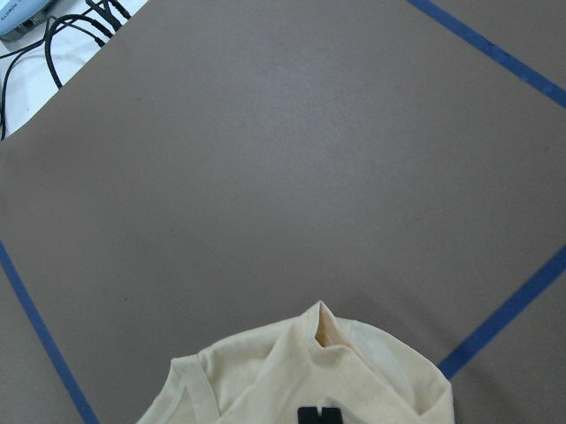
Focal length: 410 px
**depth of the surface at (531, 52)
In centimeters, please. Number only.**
28.6

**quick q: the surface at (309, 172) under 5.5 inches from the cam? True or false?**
false

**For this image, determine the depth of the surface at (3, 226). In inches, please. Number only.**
14.8

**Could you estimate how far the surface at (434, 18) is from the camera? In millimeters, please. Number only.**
312

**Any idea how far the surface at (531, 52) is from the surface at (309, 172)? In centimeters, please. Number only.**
17.6

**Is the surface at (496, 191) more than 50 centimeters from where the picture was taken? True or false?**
false

